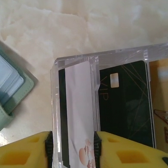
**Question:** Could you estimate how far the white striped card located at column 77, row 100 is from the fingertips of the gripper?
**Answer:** Roughly 46 mm.

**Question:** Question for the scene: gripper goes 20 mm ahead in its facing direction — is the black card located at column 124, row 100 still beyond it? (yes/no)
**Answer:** Yes.

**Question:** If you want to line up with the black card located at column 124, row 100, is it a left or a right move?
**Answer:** Right.

